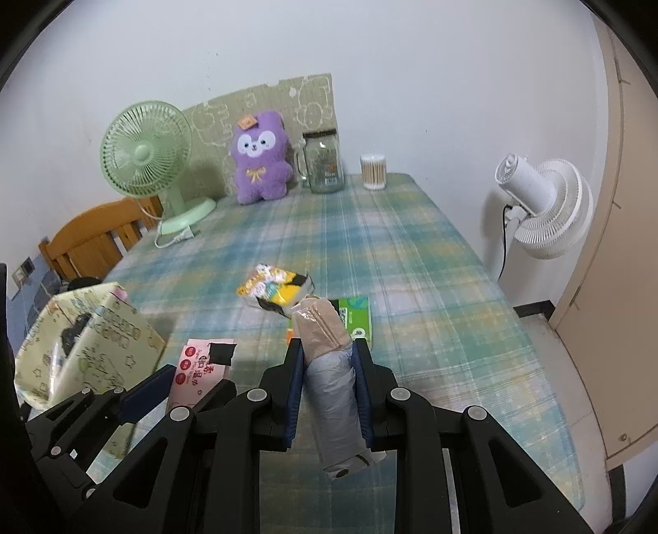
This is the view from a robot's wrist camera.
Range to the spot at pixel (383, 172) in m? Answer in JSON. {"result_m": 0.501}
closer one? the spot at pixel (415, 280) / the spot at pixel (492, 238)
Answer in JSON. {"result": "spot at pixel (415, 280)"}
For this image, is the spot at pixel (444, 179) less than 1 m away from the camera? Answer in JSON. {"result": true}
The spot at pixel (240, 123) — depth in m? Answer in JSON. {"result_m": 0.491}
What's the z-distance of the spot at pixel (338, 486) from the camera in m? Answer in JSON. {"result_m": 0.133}
